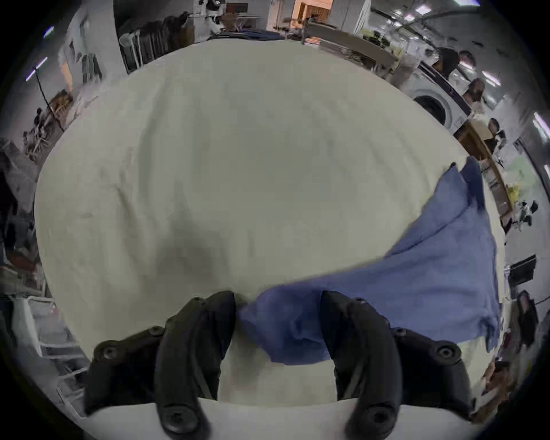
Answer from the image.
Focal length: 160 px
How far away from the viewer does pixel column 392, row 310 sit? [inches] about 4 in
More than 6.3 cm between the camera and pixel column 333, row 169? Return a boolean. true
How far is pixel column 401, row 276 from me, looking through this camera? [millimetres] about 123 mm
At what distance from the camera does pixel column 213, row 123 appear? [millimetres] about 152 mm
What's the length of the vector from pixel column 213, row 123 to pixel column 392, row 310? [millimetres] about 267 mm
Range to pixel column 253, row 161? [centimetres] about 14 cm
